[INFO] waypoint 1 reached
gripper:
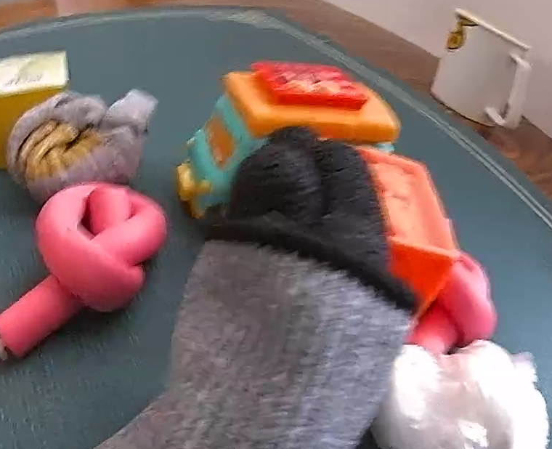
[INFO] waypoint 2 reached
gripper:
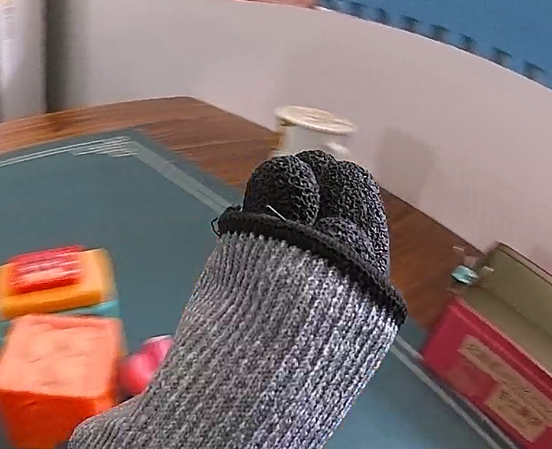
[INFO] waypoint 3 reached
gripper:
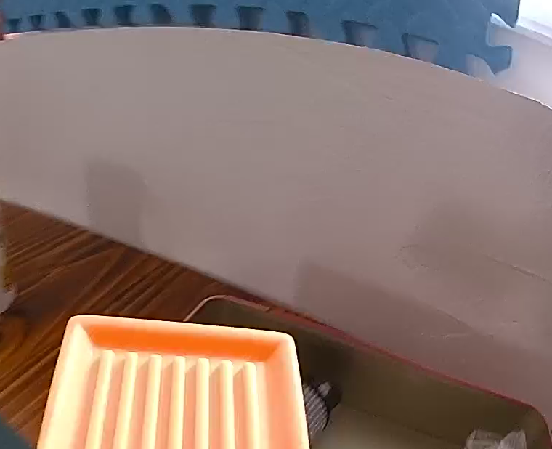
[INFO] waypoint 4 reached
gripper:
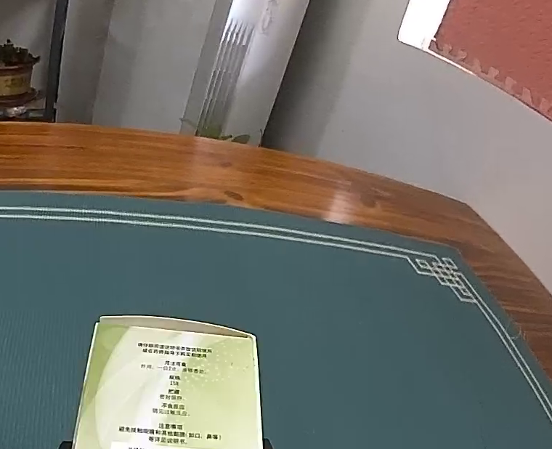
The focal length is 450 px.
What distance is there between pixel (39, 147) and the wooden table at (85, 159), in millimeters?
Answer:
52 millimetres
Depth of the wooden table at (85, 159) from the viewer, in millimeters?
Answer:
393 millimetres
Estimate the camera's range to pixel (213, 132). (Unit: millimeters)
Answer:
1164 millimetres
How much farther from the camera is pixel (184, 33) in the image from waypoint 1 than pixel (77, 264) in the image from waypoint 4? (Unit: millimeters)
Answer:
103 millimetres
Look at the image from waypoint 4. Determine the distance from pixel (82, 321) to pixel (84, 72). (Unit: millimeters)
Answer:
1302 millimetres
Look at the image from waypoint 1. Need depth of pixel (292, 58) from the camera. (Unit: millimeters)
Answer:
357 millimetres
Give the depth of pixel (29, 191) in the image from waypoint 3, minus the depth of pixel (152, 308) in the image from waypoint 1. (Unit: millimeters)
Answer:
340 millimetres
